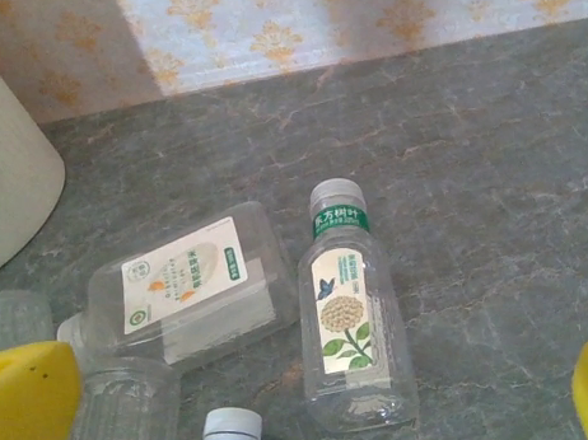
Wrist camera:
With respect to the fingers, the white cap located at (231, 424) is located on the left.
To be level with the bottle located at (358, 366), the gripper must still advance 12 centimeters.
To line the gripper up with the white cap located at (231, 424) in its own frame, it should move 5 centimeters to the left and 17 centimeters down.
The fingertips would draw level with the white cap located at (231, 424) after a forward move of 11 centimeters.
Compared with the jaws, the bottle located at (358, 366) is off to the right.
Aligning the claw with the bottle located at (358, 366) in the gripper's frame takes 2 centimeters to the right and 13 centimeters down.
